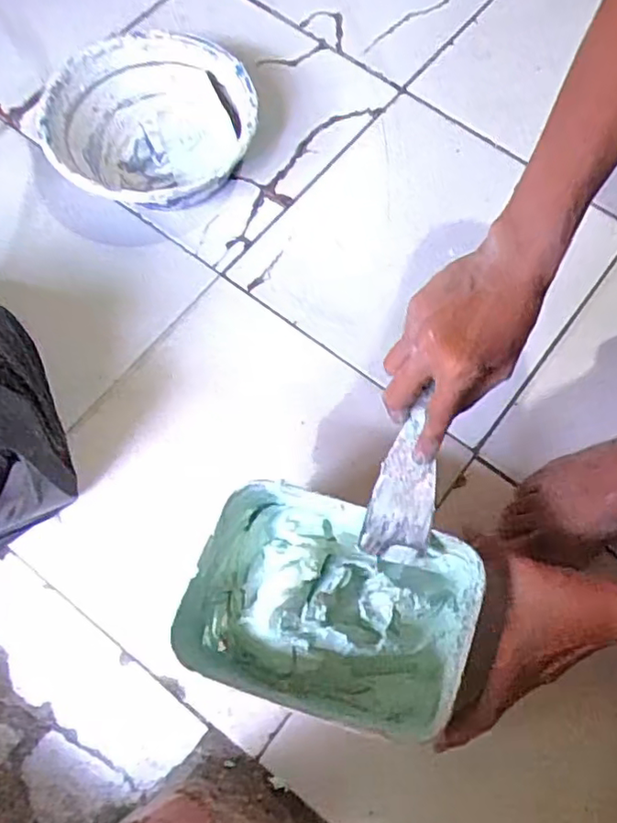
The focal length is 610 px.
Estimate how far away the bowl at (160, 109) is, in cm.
60.7
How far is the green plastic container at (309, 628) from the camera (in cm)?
44.4
